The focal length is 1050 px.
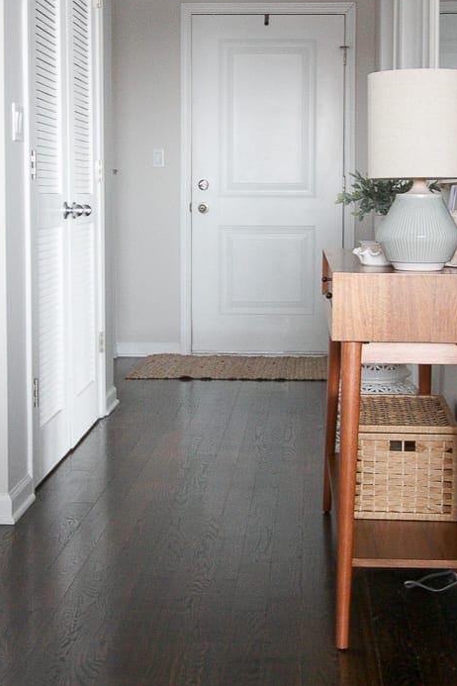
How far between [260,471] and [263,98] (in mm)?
3125

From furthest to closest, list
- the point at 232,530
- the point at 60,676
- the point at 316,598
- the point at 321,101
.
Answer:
the point at 321,101 → the point at 232,530 → the point at 316,598 → the point at 60,676

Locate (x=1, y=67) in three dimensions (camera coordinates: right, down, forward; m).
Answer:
(-0.66, -0.80, 3.06)

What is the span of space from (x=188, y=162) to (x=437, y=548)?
4.24m

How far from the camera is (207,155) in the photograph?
6311mm

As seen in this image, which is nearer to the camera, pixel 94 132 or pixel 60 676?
pixel 60 676

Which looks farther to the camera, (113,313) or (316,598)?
(113,313)

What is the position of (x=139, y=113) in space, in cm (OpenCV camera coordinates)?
(-54, -139, 633)

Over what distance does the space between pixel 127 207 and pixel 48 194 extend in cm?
268

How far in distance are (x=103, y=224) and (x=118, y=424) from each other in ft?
2.88

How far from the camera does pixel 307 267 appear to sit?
630 centimetres

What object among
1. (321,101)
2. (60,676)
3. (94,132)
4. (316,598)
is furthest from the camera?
(321,101)

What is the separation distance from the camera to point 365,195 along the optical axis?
344 centimetres

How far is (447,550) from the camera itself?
2.41 m

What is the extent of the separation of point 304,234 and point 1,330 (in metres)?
3.38

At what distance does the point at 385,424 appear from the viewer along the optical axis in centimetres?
270

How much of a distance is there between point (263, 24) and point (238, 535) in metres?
3.98

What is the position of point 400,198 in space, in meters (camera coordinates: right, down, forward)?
(0.39, -0.33, 2.39)

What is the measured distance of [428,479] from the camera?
2657 millimetres

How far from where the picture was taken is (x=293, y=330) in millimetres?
6365

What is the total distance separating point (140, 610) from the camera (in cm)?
252

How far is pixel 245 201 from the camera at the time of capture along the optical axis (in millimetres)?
6315

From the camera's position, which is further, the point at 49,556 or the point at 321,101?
the point at 321,101
